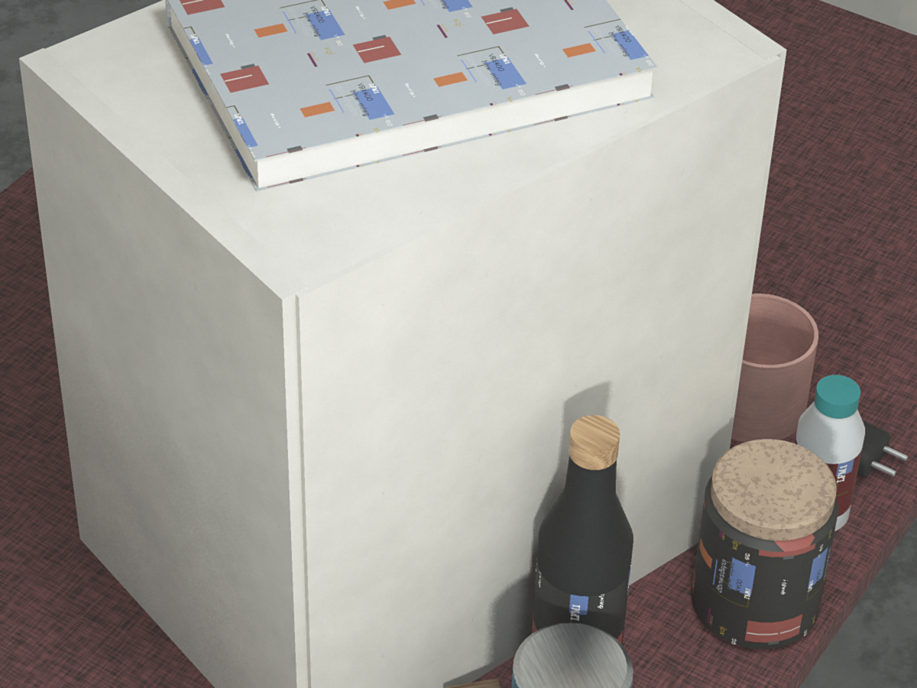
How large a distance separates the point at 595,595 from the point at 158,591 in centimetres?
30.2

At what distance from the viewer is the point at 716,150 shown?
1.425 m

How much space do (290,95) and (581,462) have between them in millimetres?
290

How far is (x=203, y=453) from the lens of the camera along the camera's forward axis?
4.681ft

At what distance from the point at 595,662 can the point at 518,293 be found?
248 mm

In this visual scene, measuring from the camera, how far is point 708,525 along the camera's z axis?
62.02 inches

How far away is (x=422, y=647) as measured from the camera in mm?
1529

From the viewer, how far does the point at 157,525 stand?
1.544m

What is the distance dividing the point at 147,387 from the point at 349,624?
0.623 ft

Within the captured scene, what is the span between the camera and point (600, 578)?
1.491 m

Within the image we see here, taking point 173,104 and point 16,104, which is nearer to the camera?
point 173,104

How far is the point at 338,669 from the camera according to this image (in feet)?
4.853

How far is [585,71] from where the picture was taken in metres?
1.363

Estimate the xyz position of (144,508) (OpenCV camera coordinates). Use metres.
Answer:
(-0.204, 0.107, 1.550)

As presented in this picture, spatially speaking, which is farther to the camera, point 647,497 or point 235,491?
point 647,497

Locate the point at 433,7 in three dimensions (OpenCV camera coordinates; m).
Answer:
(-0.015, -0.198, 1.405)

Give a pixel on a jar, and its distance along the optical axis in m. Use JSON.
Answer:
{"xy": [764, 543], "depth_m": 1.548}
